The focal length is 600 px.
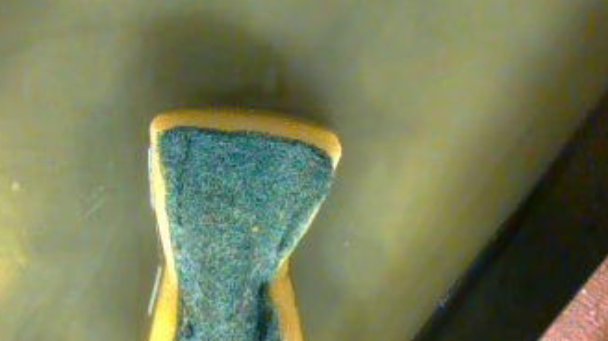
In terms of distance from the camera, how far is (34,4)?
0.548ft

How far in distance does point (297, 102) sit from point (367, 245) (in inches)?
2.09

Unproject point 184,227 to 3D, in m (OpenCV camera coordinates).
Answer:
(-0.033, 0.016, 0.164)

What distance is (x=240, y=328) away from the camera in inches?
6.76

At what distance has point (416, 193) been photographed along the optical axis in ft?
0.65

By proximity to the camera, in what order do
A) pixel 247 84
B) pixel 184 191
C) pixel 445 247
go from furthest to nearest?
1. pixel 445 247
2. pixel 247 84
3. pixel 184 191

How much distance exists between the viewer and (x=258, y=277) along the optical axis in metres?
0.17

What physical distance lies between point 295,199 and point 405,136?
48mm

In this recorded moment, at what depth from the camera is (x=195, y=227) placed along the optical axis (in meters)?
0.16

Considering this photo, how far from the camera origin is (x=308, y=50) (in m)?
0.18

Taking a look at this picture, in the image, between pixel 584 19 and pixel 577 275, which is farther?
pixel 584 19

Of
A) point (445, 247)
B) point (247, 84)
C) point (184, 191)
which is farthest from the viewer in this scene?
point (445, 247)

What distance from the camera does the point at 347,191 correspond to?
0.638 ft

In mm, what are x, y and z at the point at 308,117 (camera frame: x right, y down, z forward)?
(1, -16, 187)

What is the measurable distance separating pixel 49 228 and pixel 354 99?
0.335 ft

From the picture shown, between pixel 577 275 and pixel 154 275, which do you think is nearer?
pixel 577 275

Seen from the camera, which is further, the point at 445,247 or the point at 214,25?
the point at 445,247

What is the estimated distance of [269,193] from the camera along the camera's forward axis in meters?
0.16

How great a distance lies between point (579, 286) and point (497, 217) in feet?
0.14

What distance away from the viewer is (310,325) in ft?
0.67

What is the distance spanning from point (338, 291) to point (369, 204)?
0.03 metres

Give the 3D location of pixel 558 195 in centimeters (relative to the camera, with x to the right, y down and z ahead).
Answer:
(8.0, 0.8, 19.2)
